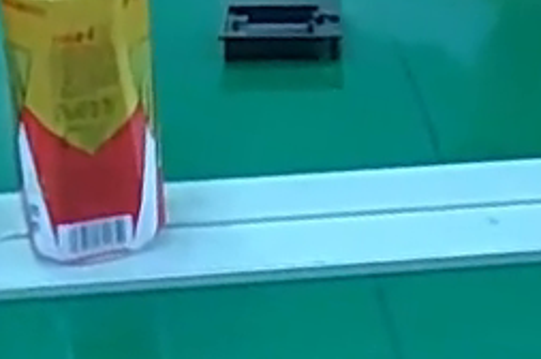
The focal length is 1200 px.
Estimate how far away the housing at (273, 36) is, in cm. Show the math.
Edge pixels: (219, 36), (341, 35)
True size ≈ 8.1 cm
Size in the image = √((341 - 219)² + (36 - 35)²) = 122 px
Depth = focal length × true size / size in the image = 1200 × 8.1 / 122 = 79.7 cm
